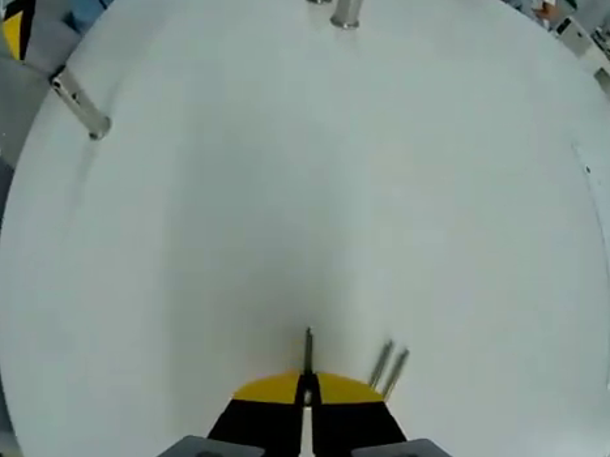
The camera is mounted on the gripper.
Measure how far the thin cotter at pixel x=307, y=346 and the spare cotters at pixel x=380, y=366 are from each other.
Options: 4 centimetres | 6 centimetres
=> 4 centimetres
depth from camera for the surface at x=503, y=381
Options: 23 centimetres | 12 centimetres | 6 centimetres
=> 12 centimetres
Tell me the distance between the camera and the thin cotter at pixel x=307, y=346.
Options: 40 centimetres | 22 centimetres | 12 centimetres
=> 12 centimetres
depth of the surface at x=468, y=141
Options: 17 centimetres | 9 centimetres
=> 17 centimetres
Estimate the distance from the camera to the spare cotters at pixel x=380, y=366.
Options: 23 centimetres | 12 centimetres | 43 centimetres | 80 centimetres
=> 12 centimetres
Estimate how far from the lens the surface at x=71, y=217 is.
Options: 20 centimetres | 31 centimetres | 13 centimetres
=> 13 centimetres
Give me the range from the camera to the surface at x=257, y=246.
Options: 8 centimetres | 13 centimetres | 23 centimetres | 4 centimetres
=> 13 centimetres
